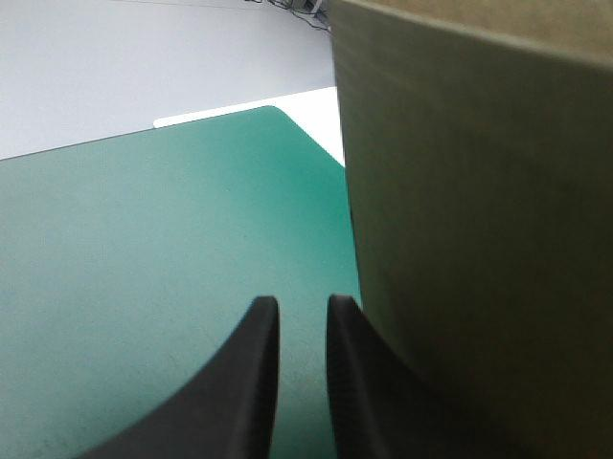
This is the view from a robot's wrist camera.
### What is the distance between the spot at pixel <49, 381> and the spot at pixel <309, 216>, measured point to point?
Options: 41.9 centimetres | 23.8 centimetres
41.9 centimetres

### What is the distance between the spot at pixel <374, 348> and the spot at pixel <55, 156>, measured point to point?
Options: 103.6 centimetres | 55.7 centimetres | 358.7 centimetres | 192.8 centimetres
55.7 centimetres

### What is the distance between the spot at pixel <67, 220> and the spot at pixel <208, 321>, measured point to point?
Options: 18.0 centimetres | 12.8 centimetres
18.0 centimetres

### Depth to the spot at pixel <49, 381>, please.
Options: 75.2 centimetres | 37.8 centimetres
37.8 centimetres

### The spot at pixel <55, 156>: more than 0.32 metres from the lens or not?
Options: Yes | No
Yes

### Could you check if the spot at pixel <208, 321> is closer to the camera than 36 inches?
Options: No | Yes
Yes

